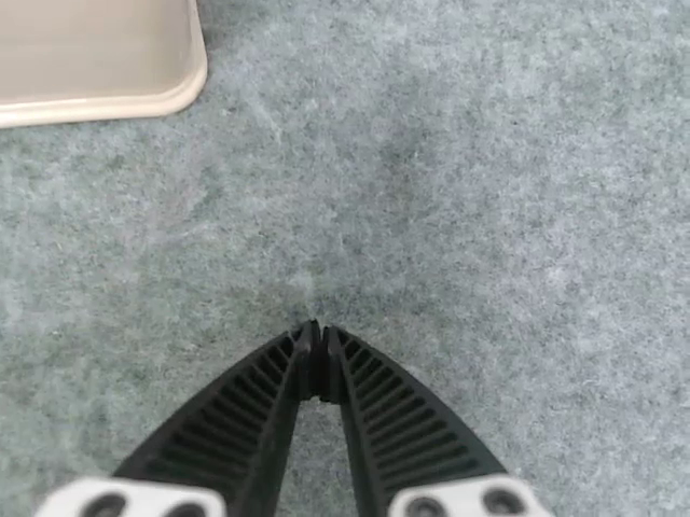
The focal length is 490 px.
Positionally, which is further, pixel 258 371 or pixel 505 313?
pixel 505 313

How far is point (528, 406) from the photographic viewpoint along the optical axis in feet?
0.505

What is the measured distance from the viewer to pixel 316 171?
158 mm

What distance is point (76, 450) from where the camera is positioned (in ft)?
0.419

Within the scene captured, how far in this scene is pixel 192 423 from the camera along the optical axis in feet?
0.290

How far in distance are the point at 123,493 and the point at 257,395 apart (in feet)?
0.114

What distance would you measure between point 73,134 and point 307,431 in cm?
11.1

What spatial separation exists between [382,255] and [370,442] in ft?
0.247

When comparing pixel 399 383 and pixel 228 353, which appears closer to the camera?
pixel 399 383

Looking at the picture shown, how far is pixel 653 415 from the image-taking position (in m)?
0.162

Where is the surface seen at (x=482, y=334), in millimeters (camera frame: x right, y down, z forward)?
(45, 26, 156)

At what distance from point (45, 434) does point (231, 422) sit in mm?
70

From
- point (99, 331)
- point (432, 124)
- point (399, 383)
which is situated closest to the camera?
point (399, 383)

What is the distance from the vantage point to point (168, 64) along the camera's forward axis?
0.135 meters

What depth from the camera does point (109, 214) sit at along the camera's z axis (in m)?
0.142

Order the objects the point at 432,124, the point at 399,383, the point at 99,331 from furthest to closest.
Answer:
the point at 432,124 → the point at 99,331 → the point at 399,383

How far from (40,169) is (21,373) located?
0.057 metres

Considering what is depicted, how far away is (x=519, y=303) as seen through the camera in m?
0.161

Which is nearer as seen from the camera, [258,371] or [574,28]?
[258,371]

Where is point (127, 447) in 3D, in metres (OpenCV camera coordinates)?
(-0.056, 0.052, 0.130)

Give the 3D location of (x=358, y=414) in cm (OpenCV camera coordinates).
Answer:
(0.3, 3.1, 9.5)

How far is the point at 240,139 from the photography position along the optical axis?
15.5 centimetres

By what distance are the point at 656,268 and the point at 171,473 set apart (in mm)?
171
